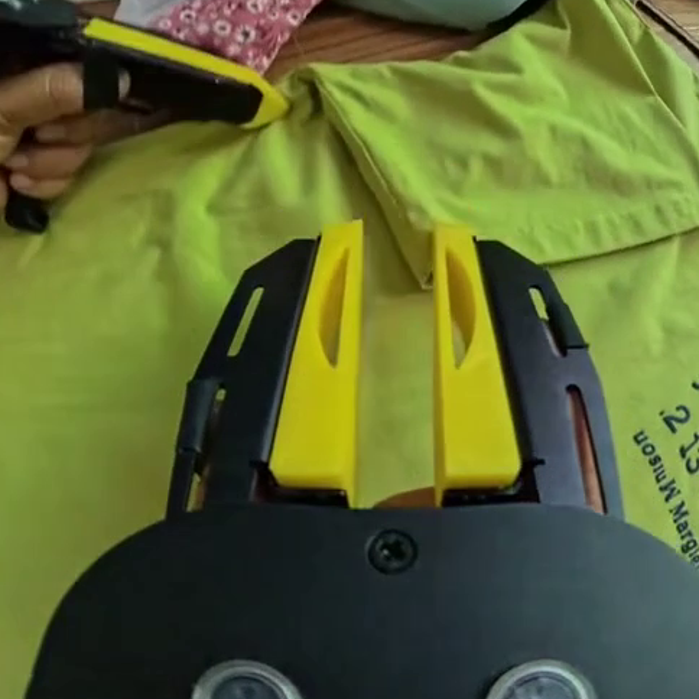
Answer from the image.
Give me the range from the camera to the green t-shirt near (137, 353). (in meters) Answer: 0.21 m.
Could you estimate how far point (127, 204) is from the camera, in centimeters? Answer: 23 cm.
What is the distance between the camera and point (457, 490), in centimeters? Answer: 7 cm.
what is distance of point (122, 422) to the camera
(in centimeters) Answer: 21 cm.
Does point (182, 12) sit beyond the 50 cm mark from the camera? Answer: No.
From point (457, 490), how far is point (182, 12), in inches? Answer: 14 in.
